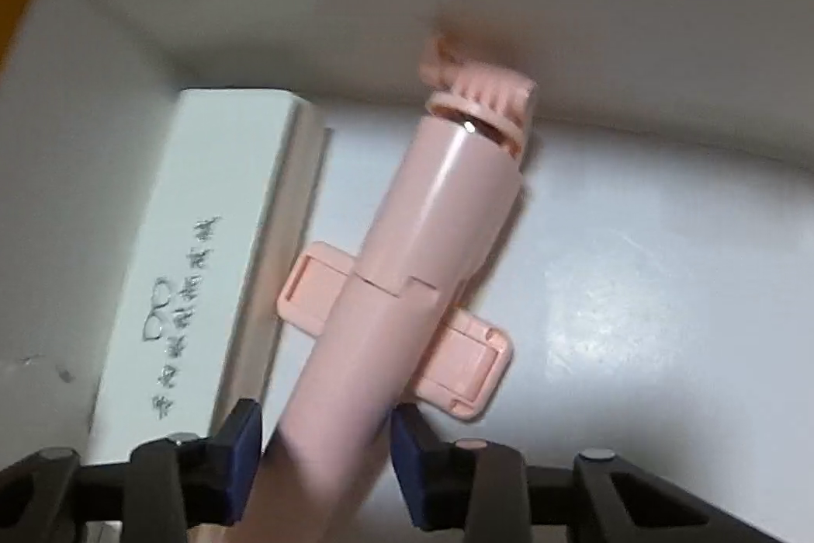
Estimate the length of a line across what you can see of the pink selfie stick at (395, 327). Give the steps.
Physical size ≈ 7.0 cm
Opposite edges: (280, 298), (508, 357)
Apparent size = √((508 − 280)² + (357 − 298)²) = 236 px
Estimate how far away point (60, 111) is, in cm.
16.0
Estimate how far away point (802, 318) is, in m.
0.128
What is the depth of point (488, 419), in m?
0.164
